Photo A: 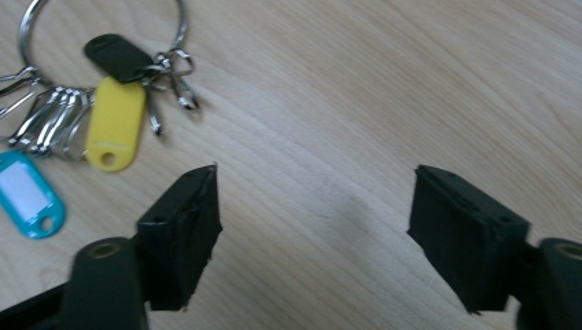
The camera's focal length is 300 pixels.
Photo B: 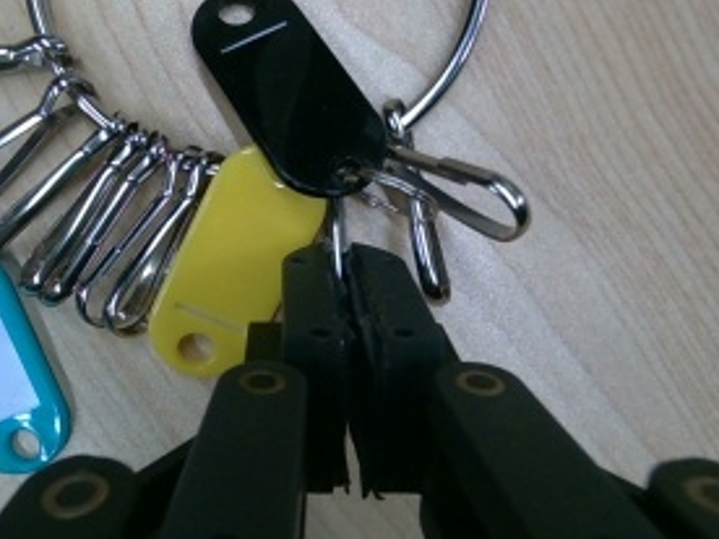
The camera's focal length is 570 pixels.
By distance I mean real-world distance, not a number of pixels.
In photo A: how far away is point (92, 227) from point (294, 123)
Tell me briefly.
Close to 4.3 in.
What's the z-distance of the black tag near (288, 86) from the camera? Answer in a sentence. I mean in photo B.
It's about 4.0 in away.
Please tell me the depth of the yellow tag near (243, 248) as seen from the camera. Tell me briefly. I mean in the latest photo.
Close to 4.1 in.
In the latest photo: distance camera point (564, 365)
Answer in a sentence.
It's roughly 4.8 in from the lens.
